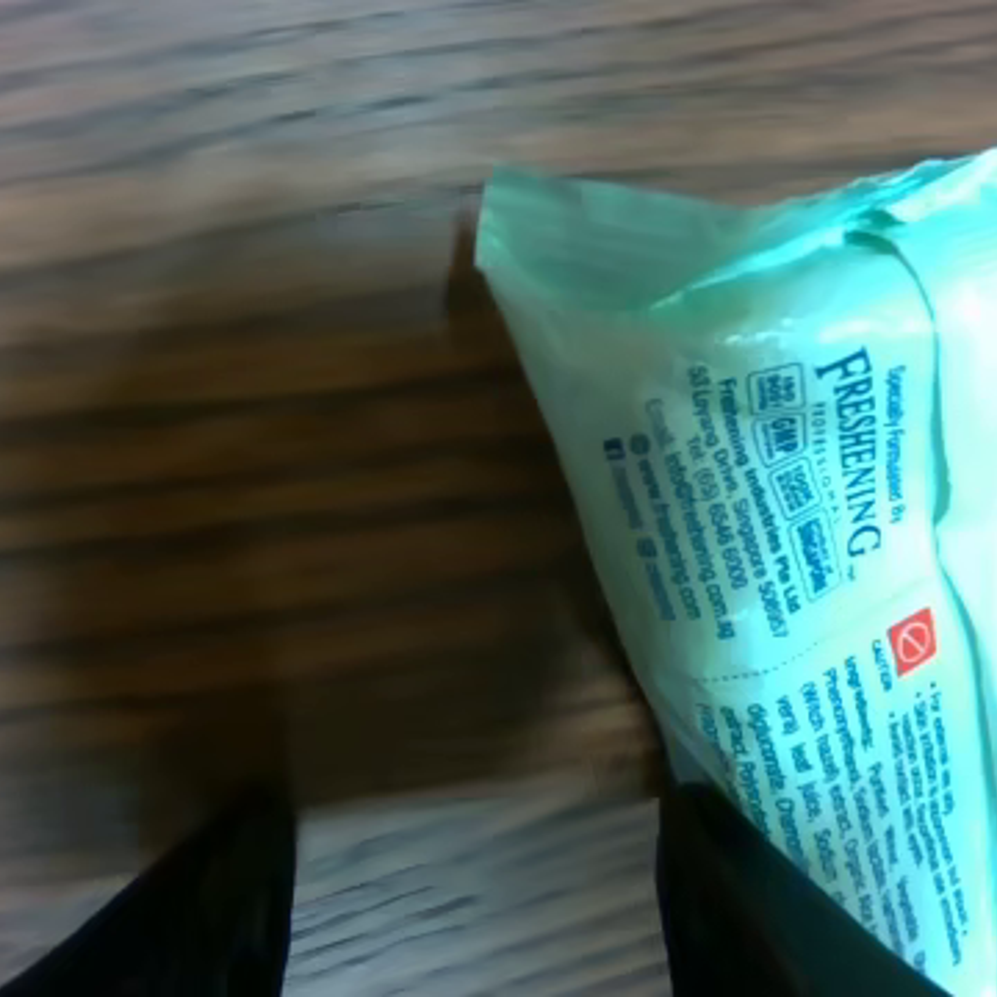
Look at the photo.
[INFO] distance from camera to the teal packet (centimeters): 8.8
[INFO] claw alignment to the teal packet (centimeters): right by 4.7, then up by 4.3
